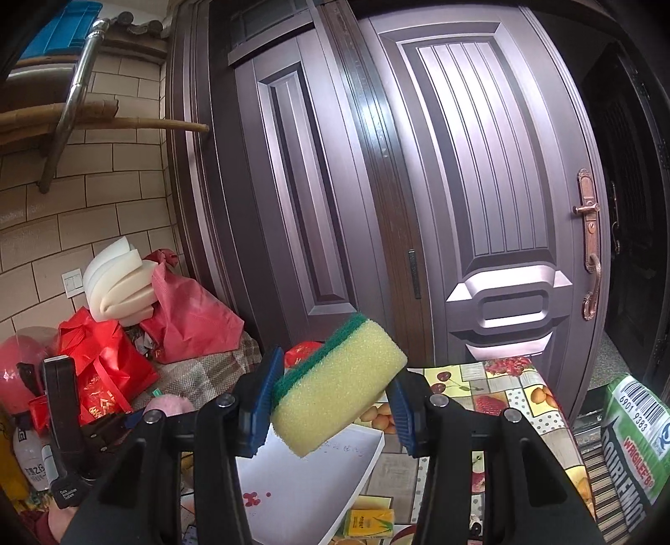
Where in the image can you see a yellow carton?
[369, 522]

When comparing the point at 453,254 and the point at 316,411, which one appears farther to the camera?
the point at 453,254

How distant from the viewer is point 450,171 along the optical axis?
72.0 cm

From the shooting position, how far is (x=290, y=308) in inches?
42.68

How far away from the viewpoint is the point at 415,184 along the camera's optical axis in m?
0.767

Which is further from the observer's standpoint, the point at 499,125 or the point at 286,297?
the point at 286,297

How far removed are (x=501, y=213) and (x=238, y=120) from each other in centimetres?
109.5

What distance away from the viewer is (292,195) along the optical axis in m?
0.936

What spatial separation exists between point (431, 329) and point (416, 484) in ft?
1.634

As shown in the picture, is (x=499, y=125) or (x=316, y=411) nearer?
(x=316, y=411)

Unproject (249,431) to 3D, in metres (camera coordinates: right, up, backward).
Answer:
(-0.025, -0.045, -0.066)

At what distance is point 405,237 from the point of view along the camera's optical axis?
704mm

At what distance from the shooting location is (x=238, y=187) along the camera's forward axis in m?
0.910

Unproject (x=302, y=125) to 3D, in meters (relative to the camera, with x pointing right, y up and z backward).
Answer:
(-0.114, 0.596, -0.837)

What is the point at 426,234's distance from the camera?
0.803 metres

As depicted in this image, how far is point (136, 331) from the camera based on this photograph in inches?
26.30

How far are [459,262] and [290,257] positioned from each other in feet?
2.087

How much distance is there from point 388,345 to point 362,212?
795 mm
